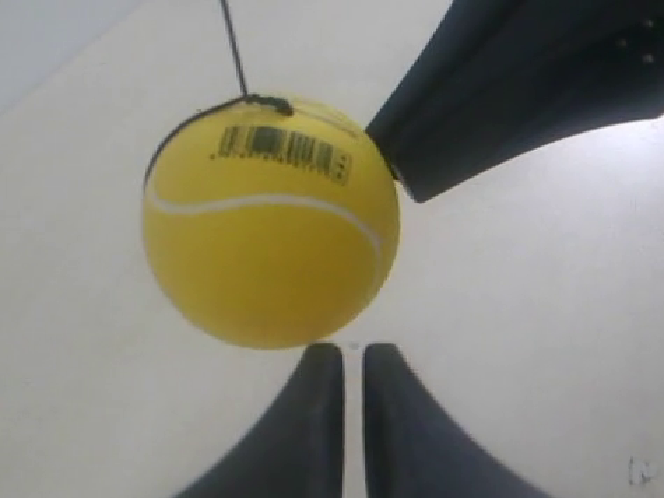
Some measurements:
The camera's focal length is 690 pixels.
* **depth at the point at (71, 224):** 420 mm.
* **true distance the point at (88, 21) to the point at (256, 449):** 607 mm.
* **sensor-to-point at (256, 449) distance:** 88 mm.
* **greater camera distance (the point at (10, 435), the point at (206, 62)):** The point at (206, 62).
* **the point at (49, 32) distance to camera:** 577 mm.
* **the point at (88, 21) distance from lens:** 614 mm.
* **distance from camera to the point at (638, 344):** 289 mm.
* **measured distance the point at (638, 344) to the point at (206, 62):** 403 mm.
